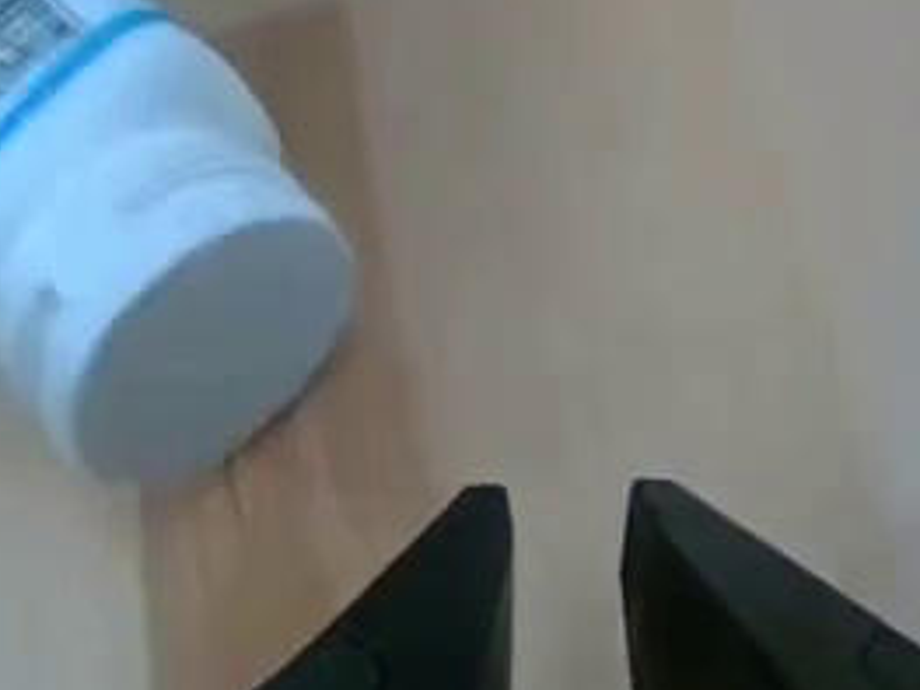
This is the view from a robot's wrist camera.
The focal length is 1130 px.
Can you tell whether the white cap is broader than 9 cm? No
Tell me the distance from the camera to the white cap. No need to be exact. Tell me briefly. Somewhere near 12 cm.
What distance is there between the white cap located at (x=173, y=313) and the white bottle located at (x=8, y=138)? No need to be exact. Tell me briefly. Best guess: 3 cm.
